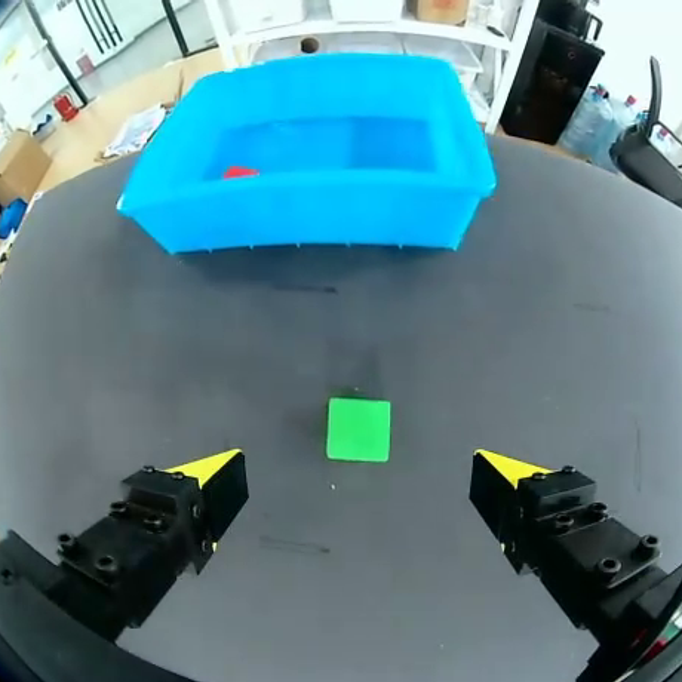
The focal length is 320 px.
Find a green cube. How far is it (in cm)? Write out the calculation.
Pixel: (358, 423)
Edge pixels: (328, 428), (390, 432)
Apparent size = √((390 − 328)² + (432 − 428)²) = 62 px
True size ≈ 2.9 cm
Depth = focal length × true size / apparent size = 320 × 2.9 / 62 = 15.0 cm
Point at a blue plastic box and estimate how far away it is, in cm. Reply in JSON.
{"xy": [365, 147], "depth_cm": 22.3}
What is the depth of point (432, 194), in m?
0.146
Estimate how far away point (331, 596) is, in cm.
14.2
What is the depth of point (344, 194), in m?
0.149
